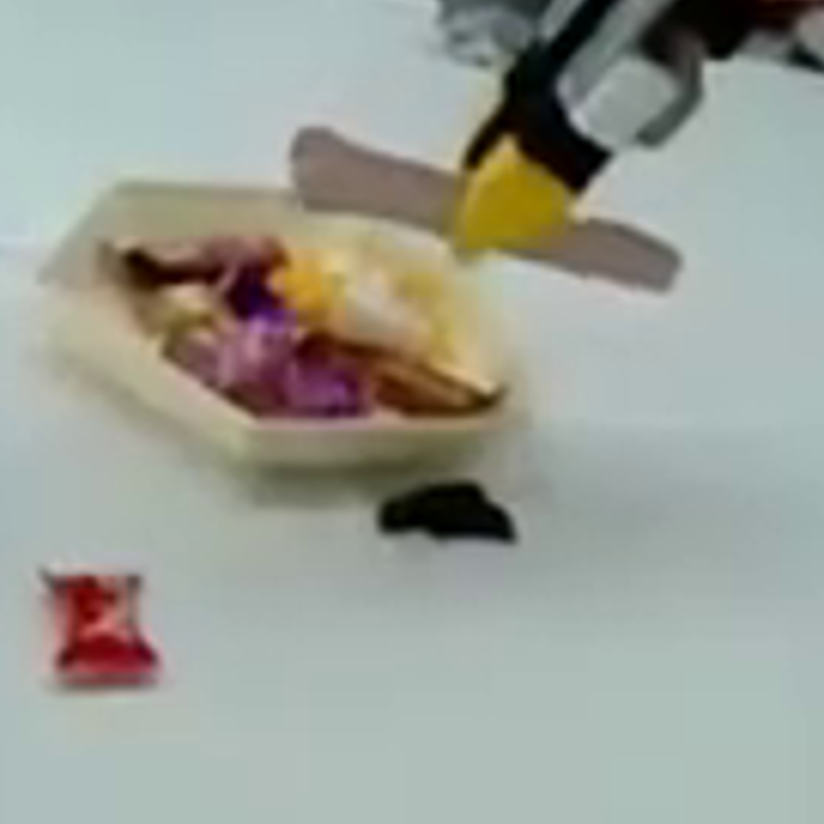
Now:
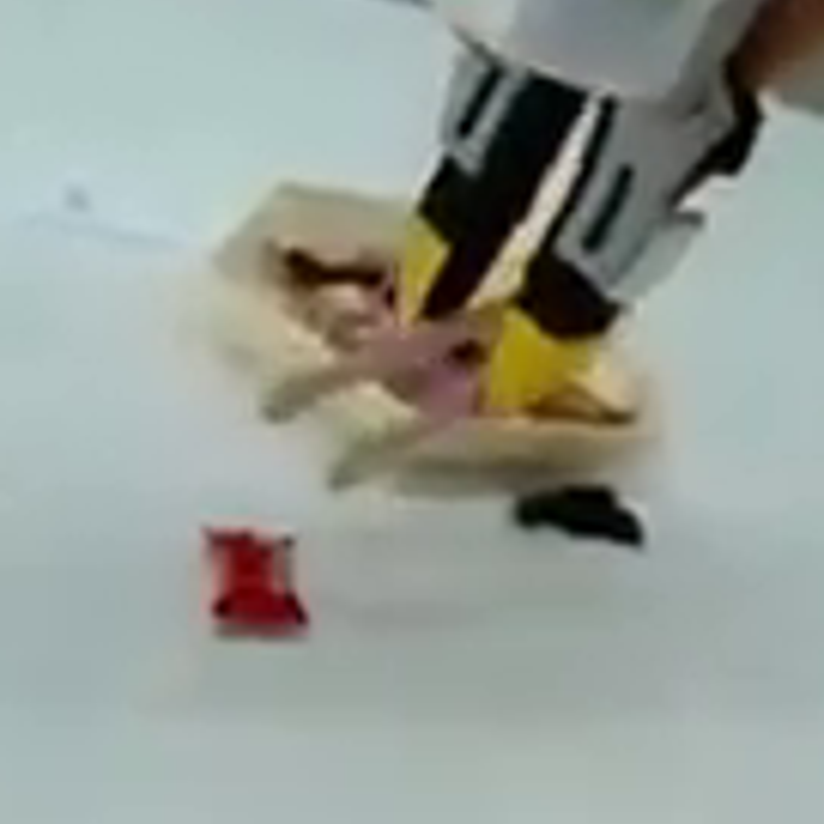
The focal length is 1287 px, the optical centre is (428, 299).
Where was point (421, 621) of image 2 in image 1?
[291, 637]
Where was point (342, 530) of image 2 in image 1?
[197, 554]
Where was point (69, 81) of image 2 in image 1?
out of view
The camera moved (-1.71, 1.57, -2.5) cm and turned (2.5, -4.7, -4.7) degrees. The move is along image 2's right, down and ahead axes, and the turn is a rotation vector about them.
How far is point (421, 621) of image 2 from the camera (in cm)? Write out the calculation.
In image 1: (291, 637)
Lens distortion: too large to triangulate
Estimated depth ≈ 40.5 cm
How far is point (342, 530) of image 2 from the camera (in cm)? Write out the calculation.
In image 1: (197, 554)
Lens distortion: small
Without the rotation = (197, 554) rotated by (-2.5, 4.7, 4.7) degrees = (281, 594)
Disparity in y = 594 - 530 = 64 px
Pixels from centre = 594 - 299 = 295 px
Depth = (focal length * move down - pixels from centre * move ahead) / disparity = (1287 * 1.57 - 295 * (-2.5)) / 64 = (2020.59 - (-737.5)) / 64 = 2758.09 / 64 = 43.1 cm
